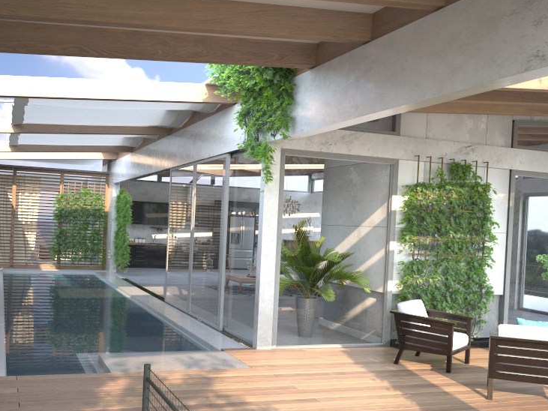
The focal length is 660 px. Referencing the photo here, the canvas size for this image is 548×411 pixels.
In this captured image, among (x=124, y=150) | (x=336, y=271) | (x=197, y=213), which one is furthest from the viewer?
(x=124, y=150)

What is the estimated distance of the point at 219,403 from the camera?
5.89m

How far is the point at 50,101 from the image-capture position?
32.5 ft

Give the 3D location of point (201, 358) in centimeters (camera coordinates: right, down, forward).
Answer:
(-87, 183, 785)

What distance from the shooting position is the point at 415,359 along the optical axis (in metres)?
8.52

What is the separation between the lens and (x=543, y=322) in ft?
21.9

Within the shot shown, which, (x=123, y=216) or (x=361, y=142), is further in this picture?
(x=123, y=216)

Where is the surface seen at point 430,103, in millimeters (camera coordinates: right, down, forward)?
(1305, -851, 5648)

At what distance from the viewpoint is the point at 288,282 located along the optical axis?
29.1 ft

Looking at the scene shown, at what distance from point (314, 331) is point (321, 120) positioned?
3175 mm

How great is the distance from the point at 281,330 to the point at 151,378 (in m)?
2.51

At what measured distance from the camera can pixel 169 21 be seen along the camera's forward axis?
5.67 metres

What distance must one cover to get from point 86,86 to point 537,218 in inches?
278

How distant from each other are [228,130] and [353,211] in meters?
2.36

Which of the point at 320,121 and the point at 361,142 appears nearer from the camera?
the point at 320,121

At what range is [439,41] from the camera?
5.38m

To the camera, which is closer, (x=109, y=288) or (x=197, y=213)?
(x=197, y=213)

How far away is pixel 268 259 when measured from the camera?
8704 millimetres

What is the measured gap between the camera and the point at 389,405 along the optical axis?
6.17 metres

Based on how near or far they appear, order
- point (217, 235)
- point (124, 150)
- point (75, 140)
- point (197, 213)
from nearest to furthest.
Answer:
point (217, 235) < point (197, 213) < point (75, 140) < point (124, 150)

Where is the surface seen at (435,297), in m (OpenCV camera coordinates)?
(2.29, 1.31, 9.48)

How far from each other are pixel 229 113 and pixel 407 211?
3047 mm

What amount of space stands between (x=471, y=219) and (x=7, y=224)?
15493 millimetres
